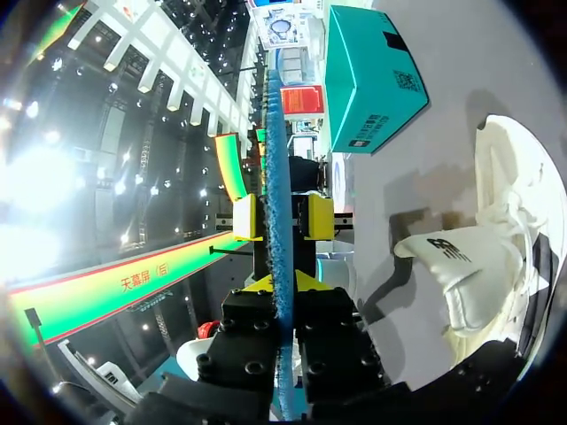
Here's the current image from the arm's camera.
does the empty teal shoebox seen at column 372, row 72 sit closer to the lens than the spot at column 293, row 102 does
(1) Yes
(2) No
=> 1
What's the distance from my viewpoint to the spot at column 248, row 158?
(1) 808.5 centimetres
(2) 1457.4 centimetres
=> 1
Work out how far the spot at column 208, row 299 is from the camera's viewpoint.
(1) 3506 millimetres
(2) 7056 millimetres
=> 2
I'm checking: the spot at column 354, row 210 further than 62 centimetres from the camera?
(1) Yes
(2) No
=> 1
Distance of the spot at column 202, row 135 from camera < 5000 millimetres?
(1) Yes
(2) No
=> 2
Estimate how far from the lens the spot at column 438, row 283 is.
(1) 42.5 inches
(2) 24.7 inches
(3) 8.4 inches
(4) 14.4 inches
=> 3
